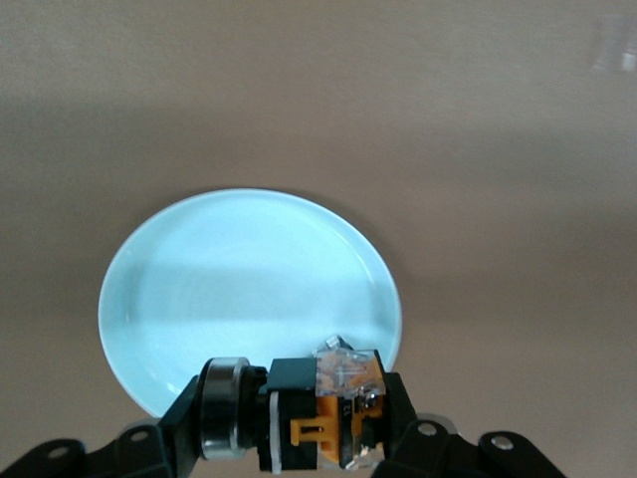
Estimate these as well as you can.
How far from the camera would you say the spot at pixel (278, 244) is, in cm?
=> 23.3
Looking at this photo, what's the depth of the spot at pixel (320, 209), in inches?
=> 8.4
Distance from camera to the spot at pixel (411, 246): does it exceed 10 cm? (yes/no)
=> yes
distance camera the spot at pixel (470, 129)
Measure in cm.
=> 22.0
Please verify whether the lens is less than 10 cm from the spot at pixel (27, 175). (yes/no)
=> no
